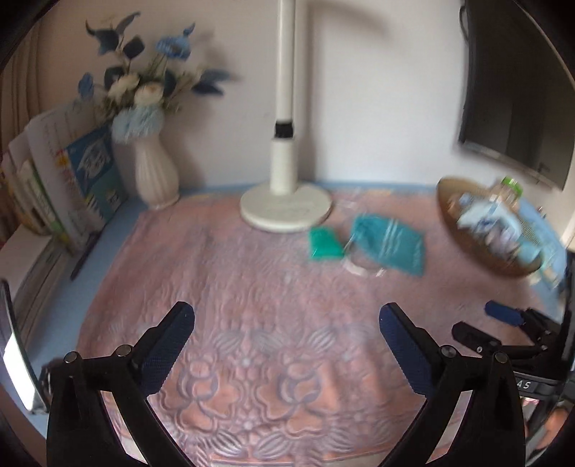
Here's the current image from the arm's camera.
Who's farther from the camera here, the surface at (x=173, y=239) or the round brown basket at (x=467, y=234)?

surface at (x=173, y=239)

Find the depth of the pink quilted cloth at (x=252, y=287). Measure in cm. Digits only.

25.9

So how far is the surface at (x=372, y=308) from the round brown basket at (x=467, y=234)? Measure in cm. Digits only.

17.7

Please report the distance between the lens and the teal pouch at (x=390, y=244). Measure in cm. Digits only.

29.5

How far are the teal pouch at (x=390, y=244) and the pink quilted cloth at (x=252, y=287) from each other? Measure in cm. Digits only.

20.2

50 centimeters: is the surface at (x=280, y=147) farther than that from the camera?

No

Determine whether the surface at (x=459, y=224) or the surface at (x=149, y=154) is closer to the camera.

surface at (x=459, y=224)

In this picture, how far from the camera is the surface at (x=372, y=308)? Measure in cm. Digits only.

23.3

